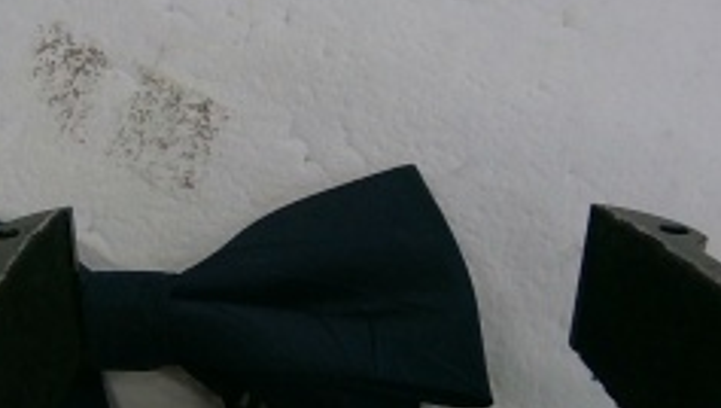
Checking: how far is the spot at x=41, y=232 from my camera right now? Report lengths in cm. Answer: 8.2 cm
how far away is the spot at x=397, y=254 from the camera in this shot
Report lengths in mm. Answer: 102 mm
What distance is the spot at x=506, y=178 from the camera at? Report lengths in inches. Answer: 5.6 in
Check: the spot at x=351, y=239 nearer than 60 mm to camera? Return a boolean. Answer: False
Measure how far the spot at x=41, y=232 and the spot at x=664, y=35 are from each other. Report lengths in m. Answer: 0.133 m
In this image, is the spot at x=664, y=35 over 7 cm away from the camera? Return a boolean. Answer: True
